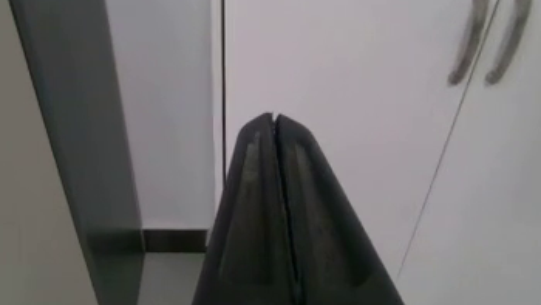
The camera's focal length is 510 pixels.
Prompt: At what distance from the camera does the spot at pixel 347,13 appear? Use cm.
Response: 40.8 cm from the camera.

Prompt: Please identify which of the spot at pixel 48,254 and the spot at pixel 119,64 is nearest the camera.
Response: Looks like the spot at pixel 48,254.

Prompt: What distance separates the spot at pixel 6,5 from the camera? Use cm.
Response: 38.4 cm or so.

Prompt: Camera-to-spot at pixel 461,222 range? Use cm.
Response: The depth is 59.9 cm.

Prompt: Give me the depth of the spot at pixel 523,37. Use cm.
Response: 44.1 cm or so.

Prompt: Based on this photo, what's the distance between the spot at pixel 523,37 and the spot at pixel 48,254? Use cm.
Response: That's roughly 54.8 cm.

